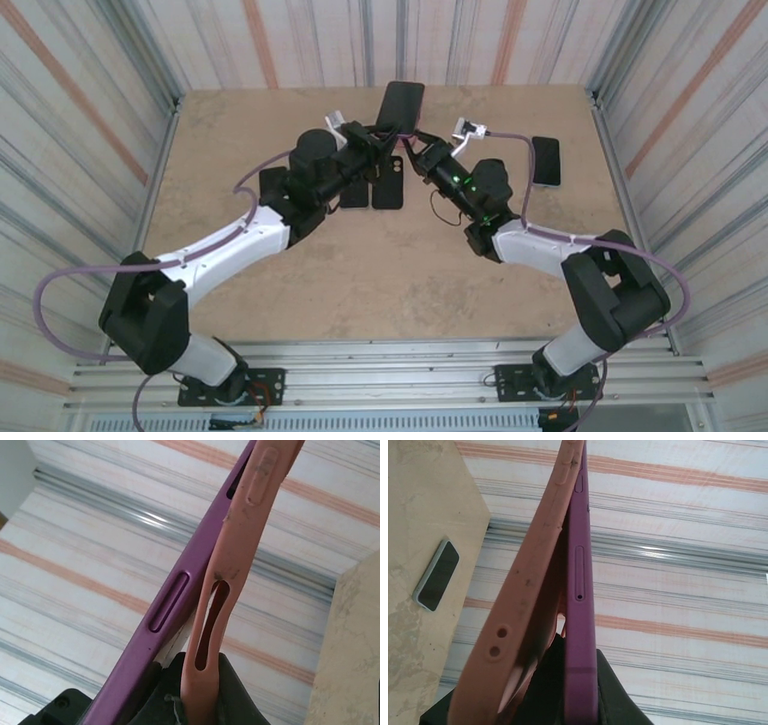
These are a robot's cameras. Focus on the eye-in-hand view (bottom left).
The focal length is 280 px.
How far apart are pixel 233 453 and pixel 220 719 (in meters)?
0.55

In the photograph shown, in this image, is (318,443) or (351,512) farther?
(351,512)

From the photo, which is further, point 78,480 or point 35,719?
point 78,480

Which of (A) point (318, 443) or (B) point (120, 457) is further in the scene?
(B) point (120, 457)

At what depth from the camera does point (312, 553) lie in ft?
2.30

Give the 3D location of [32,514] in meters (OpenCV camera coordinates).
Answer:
(-0.467, -0.202, 0.835)

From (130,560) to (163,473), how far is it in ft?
0.86

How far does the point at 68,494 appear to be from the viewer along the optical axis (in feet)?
2.82

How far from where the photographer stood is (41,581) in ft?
2.52

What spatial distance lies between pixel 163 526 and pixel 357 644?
0.58 meters

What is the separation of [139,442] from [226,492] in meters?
0.61

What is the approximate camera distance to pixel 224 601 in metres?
0.08

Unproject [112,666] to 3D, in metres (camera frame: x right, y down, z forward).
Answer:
(-0.193, 0.208, 0.710)

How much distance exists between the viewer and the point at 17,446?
1.63m

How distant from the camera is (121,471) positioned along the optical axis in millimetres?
723

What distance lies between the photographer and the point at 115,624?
744 millimetres

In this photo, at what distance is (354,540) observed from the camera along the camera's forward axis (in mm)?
600

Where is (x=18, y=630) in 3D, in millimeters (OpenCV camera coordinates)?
(-434, 122, 725)

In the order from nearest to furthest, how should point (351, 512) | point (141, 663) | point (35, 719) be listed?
1. point (141, 663)
2. point (35, 719)
3. point (351, 512)

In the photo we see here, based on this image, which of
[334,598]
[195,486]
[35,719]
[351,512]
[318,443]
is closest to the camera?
[35,719]

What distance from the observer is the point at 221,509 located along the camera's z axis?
7.9cm

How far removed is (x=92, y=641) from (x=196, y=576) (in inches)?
28.02

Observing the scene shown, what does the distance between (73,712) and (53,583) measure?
0.69 metres
